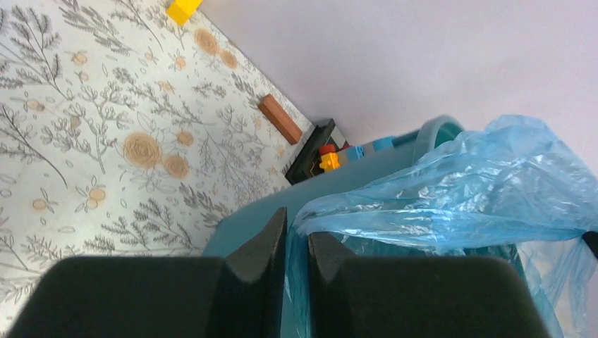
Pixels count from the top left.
[request] Is more or less of the trash bag at (x=438, y=216) found on the photo's left half than on its right half?
[reply] less
[request] Seen from the wrist camera, should the robot steer its gripper right or left to retreat from the wooden block at (x=269, y=105)?
[reply] right
[request] From which side should air be blown at the trash bag at (x=438, y=216) to move it away from the photo's middle, right or left?
[reply] left
